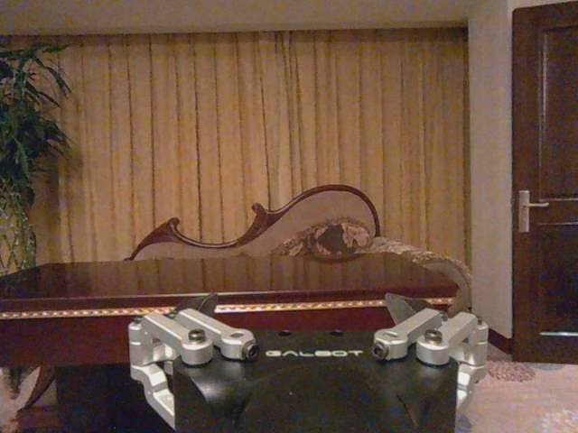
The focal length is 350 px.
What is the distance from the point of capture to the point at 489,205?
7.454 feet

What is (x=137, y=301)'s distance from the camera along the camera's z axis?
2.427 feet

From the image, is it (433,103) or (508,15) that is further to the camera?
(433,103)

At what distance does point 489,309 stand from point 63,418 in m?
2.392

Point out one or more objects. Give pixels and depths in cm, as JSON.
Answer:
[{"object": "dark door", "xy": [546, 180], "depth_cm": 194.6}]

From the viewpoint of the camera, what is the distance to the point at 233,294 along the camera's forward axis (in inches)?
29.41

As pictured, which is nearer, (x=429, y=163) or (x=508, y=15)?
(x=508, y=15)

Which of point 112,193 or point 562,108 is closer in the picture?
point 562,108

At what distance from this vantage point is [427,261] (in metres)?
1.499

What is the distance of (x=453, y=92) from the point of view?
2875 millimetres

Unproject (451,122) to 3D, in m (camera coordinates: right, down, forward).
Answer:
(1.363, -0.795, 2.883)

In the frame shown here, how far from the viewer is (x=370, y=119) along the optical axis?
286.5 cm

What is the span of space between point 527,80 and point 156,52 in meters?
2.563

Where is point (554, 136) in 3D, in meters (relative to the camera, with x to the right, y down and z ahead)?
(1.486, -0.454, 1.927)

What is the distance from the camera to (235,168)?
111.93 inches

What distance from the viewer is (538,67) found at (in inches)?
75.62

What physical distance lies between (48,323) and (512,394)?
6.519ft

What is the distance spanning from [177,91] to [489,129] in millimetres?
2276
